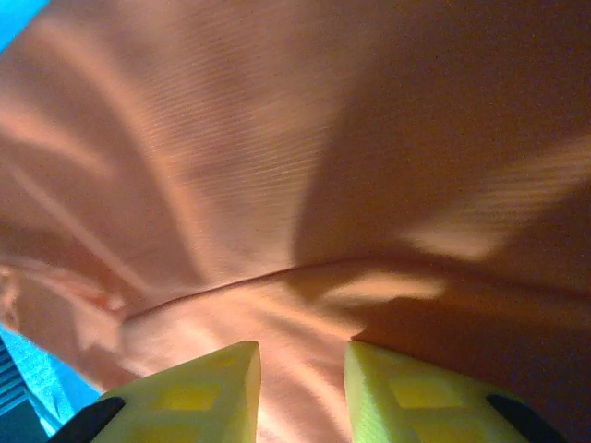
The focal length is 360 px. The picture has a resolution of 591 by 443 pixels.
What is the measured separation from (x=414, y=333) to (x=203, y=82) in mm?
87

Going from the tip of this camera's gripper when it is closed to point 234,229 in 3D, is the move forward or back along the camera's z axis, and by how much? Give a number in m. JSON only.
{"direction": "forward", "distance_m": 0.024}

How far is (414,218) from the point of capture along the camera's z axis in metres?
0.078

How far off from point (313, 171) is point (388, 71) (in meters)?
0.029

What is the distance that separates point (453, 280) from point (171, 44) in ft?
0.322

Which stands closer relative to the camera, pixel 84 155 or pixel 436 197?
pixel 436 197

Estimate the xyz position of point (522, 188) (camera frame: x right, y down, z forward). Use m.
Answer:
(0.040, -0.006, 0.063)

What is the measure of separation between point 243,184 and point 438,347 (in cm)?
6.8

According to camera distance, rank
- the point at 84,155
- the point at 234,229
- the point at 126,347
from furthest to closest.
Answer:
the point at 126,347, the point at 84,155, the point at 234,229

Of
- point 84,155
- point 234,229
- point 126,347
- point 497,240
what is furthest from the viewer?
point 126,347

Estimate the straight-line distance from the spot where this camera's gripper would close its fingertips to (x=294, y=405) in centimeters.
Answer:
4.5

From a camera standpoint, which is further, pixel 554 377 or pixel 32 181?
pixel 32 181

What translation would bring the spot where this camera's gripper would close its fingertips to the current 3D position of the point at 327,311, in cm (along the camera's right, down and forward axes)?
(0.7, -1.1, 0.7)

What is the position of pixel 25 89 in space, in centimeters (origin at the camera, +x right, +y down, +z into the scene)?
(-13.0, -6.5, 17.2)

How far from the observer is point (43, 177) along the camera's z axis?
0.659 feet

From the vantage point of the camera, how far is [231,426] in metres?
0.061

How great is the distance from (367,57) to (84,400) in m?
0.441

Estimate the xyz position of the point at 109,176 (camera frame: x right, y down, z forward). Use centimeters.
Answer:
(-8.1, -2.1, 15.6)

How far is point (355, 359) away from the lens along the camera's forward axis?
3.13 inches

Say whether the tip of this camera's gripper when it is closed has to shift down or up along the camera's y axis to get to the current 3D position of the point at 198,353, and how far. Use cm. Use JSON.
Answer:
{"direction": "down", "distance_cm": 2.2}

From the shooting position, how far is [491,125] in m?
0.063

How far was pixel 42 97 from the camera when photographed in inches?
6.44

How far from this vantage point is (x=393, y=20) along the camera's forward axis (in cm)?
6.6

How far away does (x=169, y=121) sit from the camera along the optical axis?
4.62 inches

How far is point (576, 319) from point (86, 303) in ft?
0.836

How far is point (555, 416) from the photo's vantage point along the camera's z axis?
7.3 cm

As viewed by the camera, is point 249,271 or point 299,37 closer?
point 299,37
